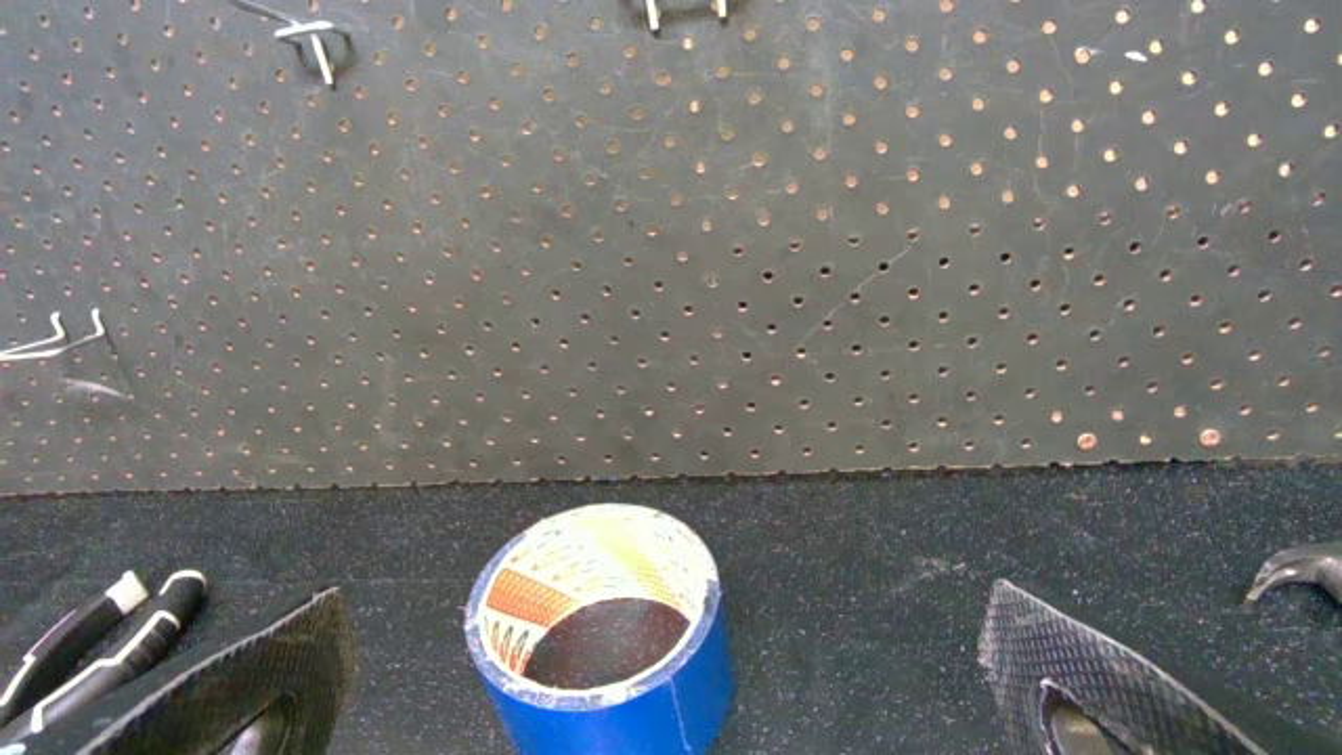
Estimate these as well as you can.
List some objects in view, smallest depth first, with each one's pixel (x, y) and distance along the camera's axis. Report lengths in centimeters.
blue tape roll: [565, 561], 28.3 cm
black marker: [51, 659], 30.3 cm
black marker: [179, 600], 32.9 cm

